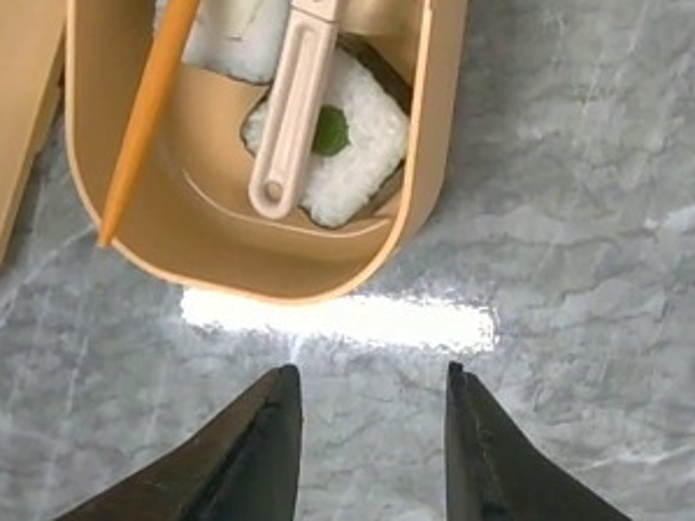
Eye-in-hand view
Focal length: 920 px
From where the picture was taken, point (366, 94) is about twenty-four centimetres away.
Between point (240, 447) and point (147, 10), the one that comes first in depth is point (240, 447).
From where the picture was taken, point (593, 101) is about twenty-five centimetres away.
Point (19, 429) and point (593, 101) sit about twenty-five centimetres from each other.
